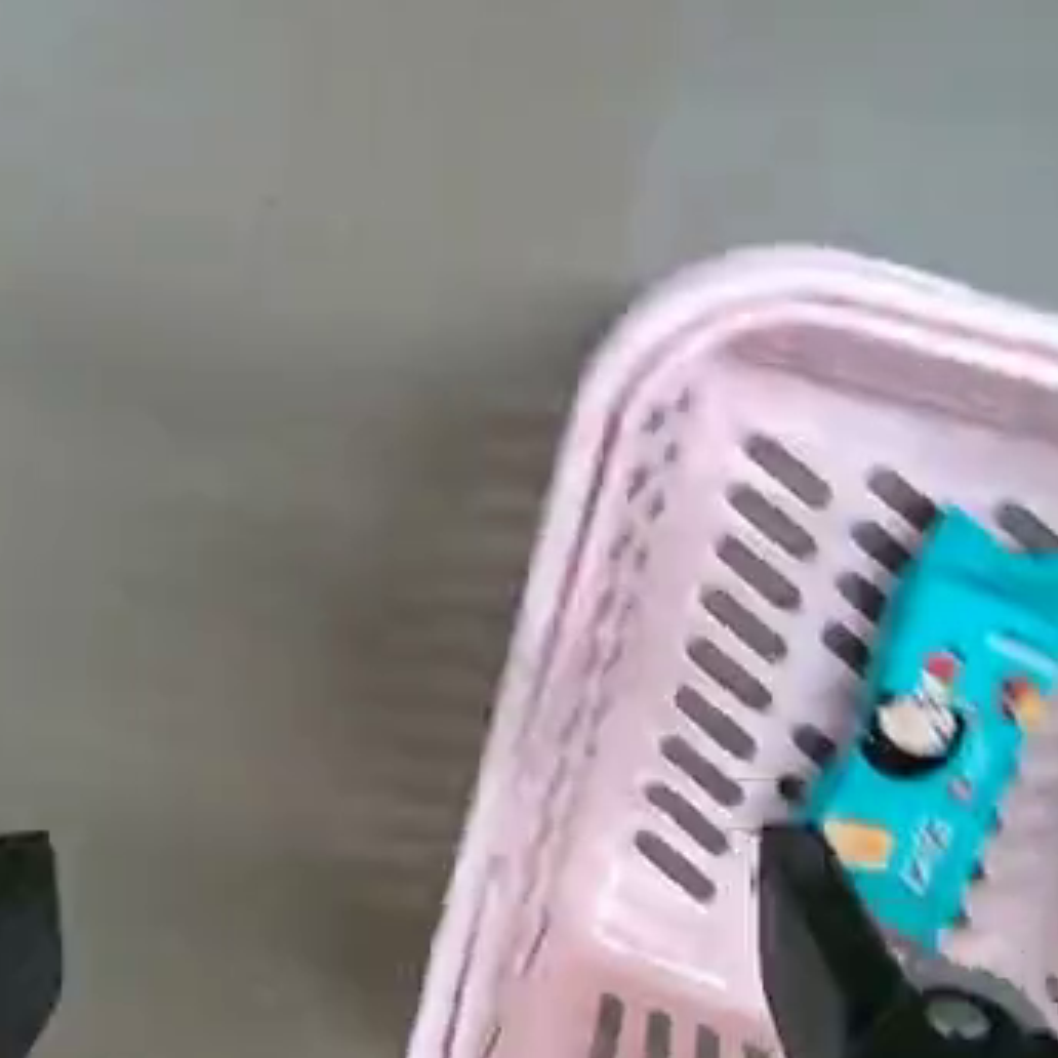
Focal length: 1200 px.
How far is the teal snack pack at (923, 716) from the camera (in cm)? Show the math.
True span ~ 4.8 cm
Endpoints: (866, 691), (1015, 756)
Apparent span = sqrt((1015 - 866)**2 + (756 - 691)**2) = 163 px
Depth = focal length * true span / apparent span = 1200 * 4.8 / 163 = 35.3 cm
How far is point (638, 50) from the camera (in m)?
0.39
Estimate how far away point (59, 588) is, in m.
0.46
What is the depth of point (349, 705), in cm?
43.7
